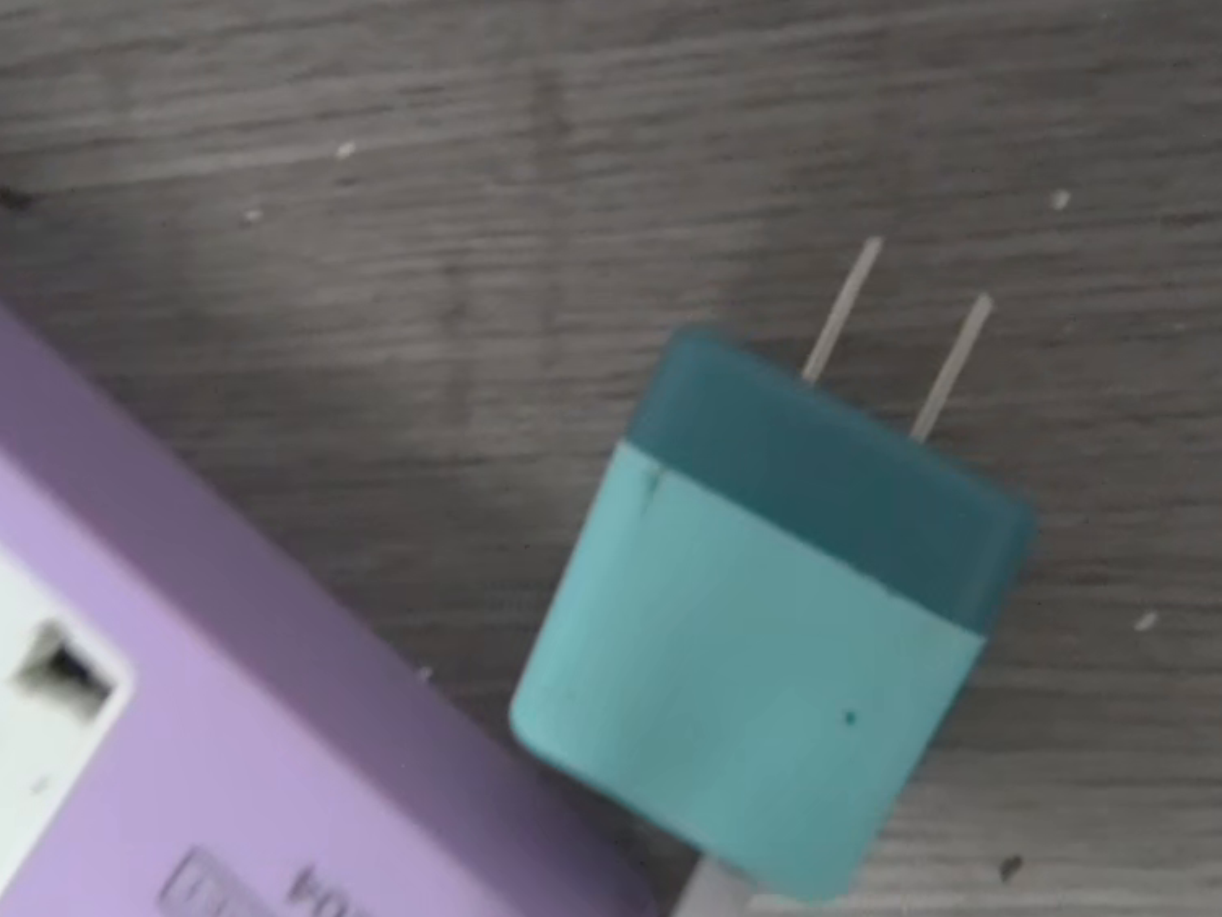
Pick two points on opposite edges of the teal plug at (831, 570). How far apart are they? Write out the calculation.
True size ~ 3.9 cm
Endpoints: (611, 460), (981, 645)
Size in pixels = sqrt((981 - 611)**2 + (645 - 460)**2) = 414 px
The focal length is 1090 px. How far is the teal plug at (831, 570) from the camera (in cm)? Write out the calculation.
Depth = focal length * true size / size in pixels = 1090 * 3.9 / 414 = 10.3 cm
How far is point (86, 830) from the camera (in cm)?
11.6
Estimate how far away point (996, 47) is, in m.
0.125
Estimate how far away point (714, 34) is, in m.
0.129
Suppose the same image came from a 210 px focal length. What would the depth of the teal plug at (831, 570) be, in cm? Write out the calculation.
Depth = focal length * true size / size in pixels = 210 * 3.9 / 414 = 2.0 cm
